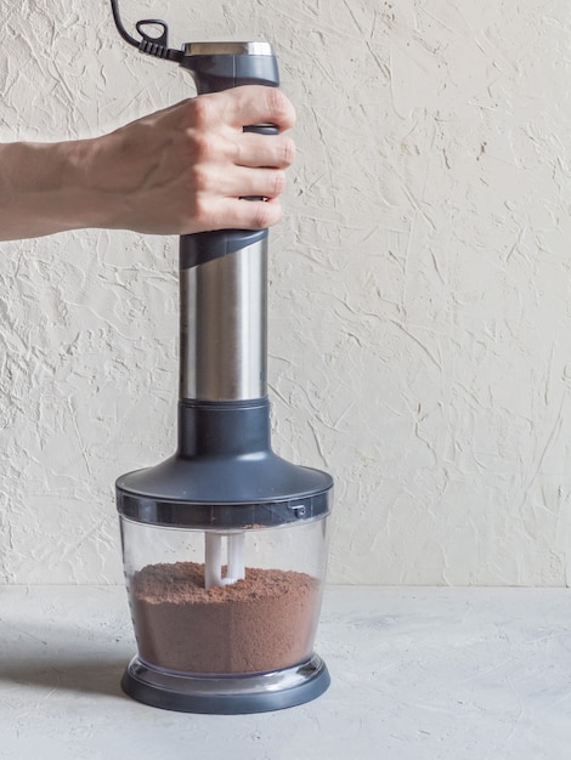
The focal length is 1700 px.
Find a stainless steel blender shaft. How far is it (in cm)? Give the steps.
Location: (225, 327)
Opposite edges: (216, 400), (235, 251)
Apparent span = sqrt((235 - 216)**2 + (400 - 251)**2) = 150 px
Physical span ~ 9.3 cm
Depth = focal length * physical span / apparent span = 1700 * 9.3 / 150 = 105.4 cm
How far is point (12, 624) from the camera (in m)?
1.25
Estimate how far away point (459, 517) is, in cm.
135.4
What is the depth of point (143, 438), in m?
1.36
